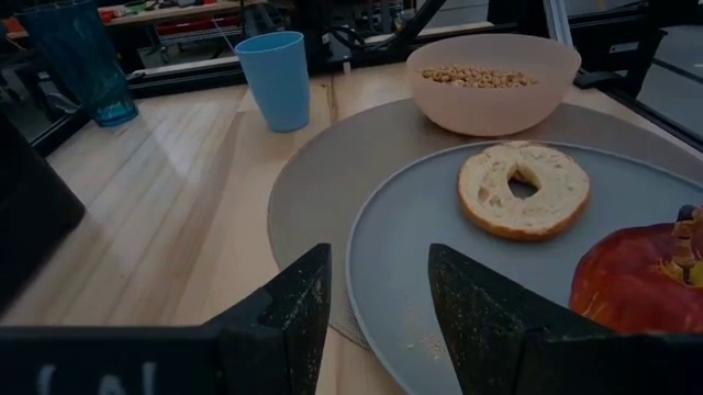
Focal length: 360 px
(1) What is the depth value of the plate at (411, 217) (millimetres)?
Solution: Roughly 280 millimetres.
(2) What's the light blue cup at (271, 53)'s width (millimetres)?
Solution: Somewhere near 67 millimetres.
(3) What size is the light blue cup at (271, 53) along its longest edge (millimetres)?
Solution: 117 millimetres end to end.
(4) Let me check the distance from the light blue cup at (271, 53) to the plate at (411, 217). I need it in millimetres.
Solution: approx 234 millimetres
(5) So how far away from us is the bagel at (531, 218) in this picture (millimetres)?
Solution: Close to 252 millimetres.
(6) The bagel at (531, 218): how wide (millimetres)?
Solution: Approximately 95 millimetres.
